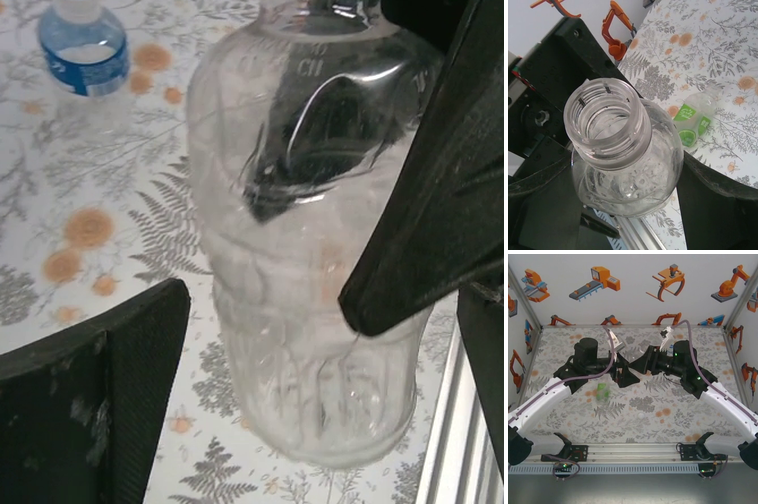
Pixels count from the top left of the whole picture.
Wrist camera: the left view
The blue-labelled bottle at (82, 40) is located 31 cm from the end effector's fingertips.
